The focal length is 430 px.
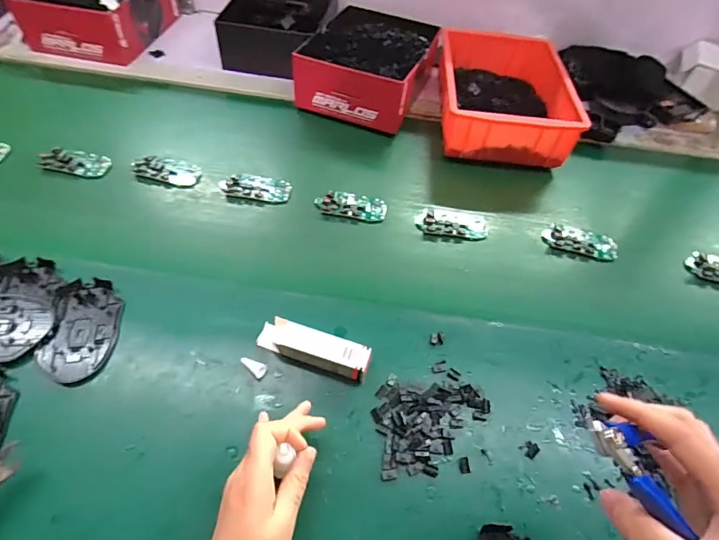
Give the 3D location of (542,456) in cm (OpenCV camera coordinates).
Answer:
(18.0, 18.3, 41.9)

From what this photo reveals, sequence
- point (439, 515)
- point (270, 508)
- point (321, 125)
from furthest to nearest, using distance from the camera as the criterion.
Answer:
point (321, 125) → point (439, 515) → point (270, 508)

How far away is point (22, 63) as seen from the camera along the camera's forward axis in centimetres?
78.2

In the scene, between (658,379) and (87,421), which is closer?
(87,421)

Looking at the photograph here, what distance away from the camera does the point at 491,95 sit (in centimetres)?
78.0

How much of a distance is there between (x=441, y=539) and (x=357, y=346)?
7.31 inches

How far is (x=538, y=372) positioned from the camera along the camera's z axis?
0.477 metres

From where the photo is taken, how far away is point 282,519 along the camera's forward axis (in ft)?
1.078

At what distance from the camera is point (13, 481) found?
0.371 meters

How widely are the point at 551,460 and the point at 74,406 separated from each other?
46.8 centimetres

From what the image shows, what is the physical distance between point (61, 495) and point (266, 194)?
0.403 metres

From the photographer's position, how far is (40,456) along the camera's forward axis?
1.272ft

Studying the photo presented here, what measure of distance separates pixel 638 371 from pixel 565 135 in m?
0.343

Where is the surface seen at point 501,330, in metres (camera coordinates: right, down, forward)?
(0.167, 0.070, 0.501)

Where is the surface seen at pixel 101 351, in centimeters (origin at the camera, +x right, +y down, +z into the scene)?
(-27.0, 8.5, 44.6)

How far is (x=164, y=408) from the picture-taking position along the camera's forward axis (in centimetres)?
41.9

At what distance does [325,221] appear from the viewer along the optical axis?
58.9cm

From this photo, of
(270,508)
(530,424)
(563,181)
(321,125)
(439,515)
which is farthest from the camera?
(563,181)

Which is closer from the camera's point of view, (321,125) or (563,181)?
(321,125)

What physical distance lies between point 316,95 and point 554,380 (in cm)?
55.0

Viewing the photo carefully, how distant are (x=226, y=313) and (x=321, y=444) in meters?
0.182

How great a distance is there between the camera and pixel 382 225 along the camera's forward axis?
0.591 meters

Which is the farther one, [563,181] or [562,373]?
[563,181]
